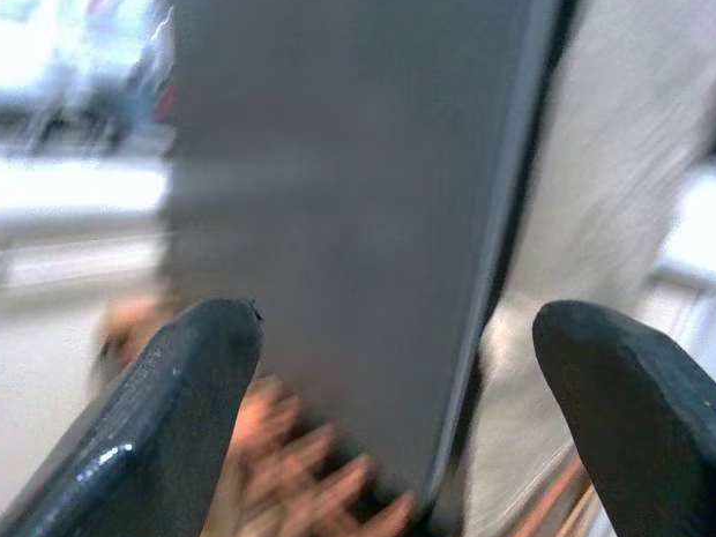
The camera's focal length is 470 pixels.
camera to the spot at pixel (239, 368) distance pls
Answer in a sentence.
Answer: Relative to the camera, the spot at pixel (239, 368) sits at a depth of 89mm.
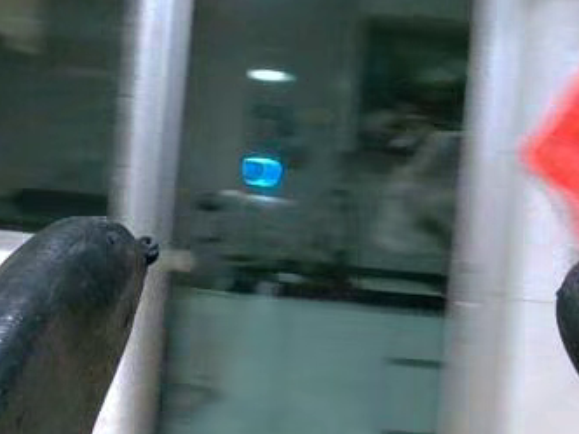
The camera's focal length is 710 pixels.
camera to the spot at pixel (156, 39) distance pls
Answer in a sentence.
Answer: Relative to the camera, the spot at pixel (156, 39) sits at a depth of 1193mm.
